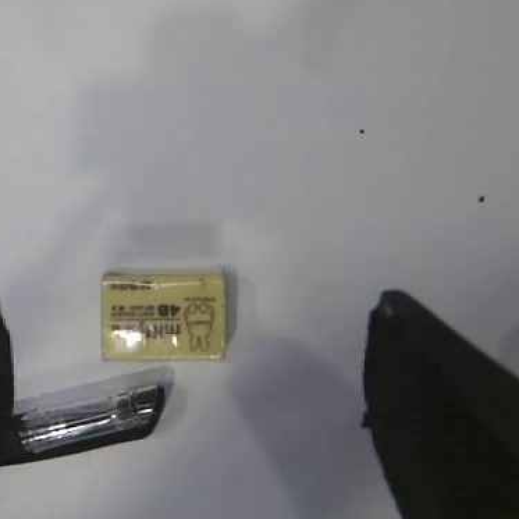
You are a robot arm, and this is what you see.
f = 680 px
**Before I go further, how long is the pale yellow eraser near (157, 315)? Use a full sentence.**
The maximum extent of the pale yellow eraser near (157, 315) is roughly 31 millimetres.

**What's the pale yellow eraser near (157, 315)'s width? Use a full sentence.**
The pale yellow eraser near (157, 315) is roughly 21 millimetres across.

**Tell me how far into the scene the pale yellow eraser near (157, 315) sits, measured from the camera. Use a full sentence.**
From where the picture was taken, the pale yellow eraser near (157, 315) is about 173 millimetres away.

